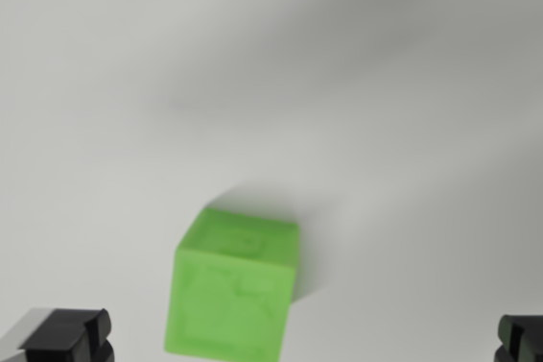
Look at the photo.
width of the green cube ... 5.5 cm.
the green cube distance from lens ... 22.1 cm.
